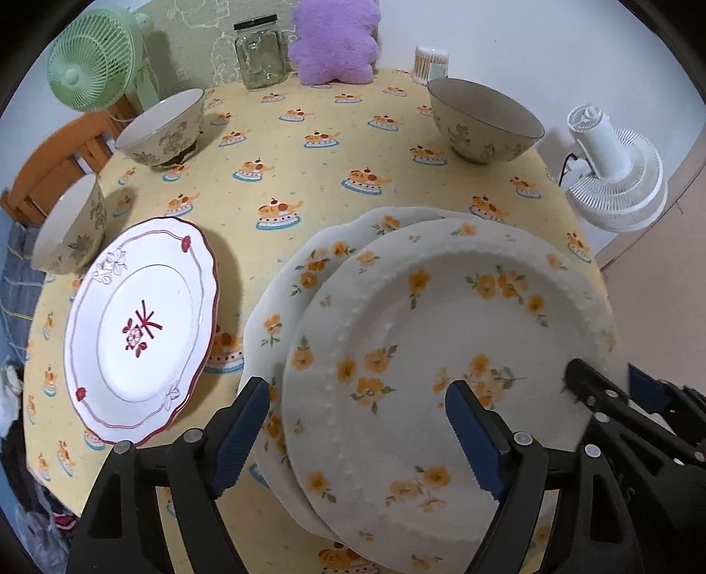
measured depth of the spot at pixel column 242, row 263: 19.1 centimeters
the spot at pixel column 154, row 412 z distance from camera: 12.0 centimeters
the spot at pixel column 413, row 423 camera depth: 13.1 centimeters
